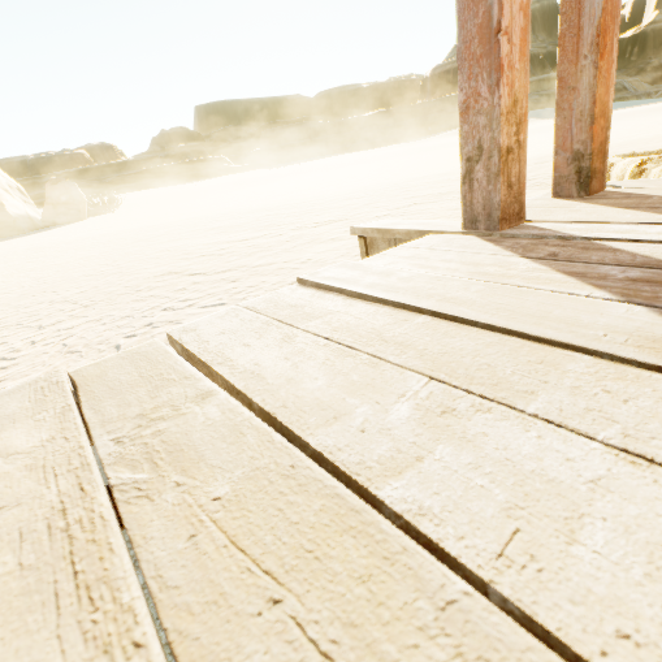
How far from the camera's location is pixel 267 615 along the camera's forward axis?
1.28 ft

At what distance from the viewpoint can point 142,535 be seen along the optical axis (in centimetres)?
51

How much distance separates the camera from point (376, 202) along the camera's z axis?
663cm

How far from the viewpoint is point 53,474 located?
0.64 m

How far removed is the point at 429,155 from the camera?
790 inches

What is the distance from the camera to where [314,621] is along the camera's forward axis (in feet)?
1.24

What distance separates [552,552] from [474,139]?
1.51 metres

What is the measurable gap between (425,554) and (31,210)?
21.2m

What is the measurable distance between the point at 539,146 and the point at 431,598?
15.2 metres

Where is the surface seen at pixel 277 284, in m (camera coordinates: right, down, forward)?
(-0.40, -0.35, 3.08)

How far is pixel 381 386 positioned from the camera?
28.2 inches

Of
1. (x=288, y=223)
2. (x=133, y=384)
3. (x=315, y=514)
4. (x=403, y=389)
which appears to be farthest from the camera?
(x=288, y=223)

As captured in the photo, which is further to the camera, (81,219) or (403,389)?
(81,219)

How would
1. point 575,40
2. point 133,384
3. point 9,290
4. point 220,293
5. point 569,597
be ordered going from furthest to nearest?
point 9,290, point 220,293, point 575,40, point 133,384, point 569,597

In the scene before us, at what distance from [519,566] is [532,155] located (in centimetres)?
1167

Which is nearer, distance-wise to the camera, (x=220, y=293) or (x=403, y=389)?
(x=403, y=389)

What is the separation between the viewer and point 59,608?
43cm

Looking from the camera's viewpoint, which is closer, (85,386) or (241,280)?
(85,386)

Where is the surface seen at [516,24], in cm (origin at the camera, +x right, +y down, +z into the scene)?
(62, -102, 139)

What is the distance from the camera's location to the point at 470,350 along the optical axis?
785 mm

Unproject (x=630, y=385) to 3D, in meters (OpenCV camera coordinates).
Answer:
(0.44, 0.08, 0.61)

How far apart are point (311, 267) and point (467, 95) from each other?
2012 mm

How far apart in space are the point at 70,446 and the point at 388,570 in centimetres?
58
